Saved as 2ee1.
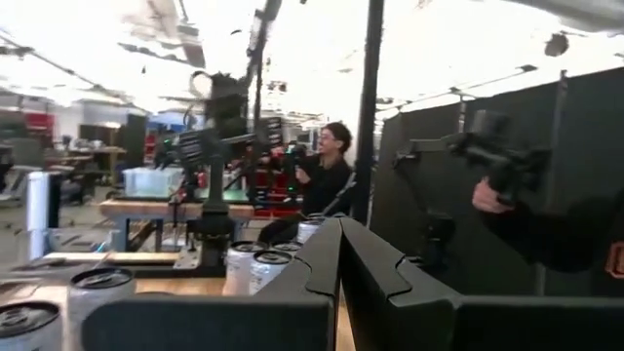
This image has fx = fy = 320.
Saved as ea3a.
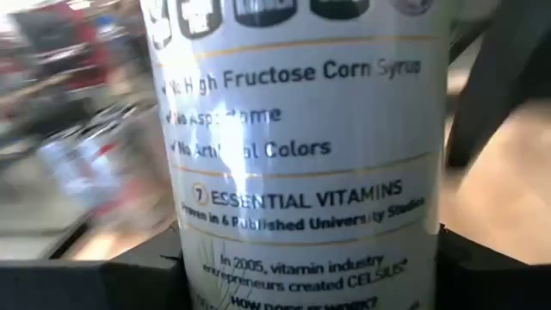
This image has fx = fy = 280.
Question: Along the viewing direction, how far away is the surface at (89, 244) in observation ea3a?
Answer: 0.43 m

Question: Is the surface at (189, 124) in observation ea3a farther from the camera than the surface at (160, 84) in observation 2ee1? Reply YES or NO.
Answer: NO

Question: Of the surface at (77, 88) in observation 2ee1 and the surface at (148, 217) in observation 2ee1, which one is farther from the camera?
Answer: The surface at (77, 88) in observation 2ee1

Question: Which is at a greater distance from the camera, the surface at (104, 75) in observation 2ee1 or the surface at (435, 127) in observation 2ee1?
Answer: The surface at (104, 75) in observation 2ee1

